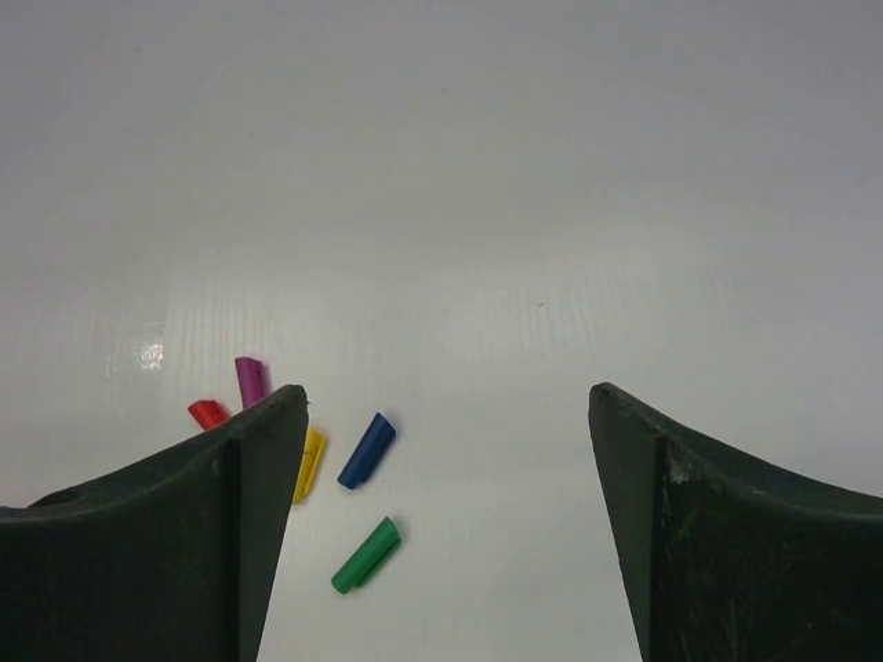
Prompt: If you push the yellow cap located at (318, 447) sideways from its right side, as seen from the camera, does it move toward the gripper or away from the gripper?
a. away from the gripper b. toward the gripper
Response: a. away from the gripper

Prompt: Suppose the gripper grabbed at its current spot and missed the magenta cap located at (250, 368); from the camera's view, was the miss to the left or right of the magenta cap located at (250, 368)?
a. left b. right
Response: b. right

